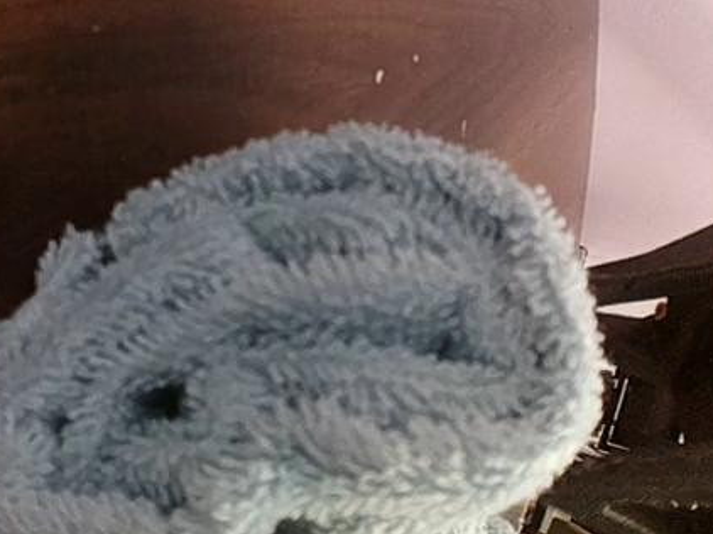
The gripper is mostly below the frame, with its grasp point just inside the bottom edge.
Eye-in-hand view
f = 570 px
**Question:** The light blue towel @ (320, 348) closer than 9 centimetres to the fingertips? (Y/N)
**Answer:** Y

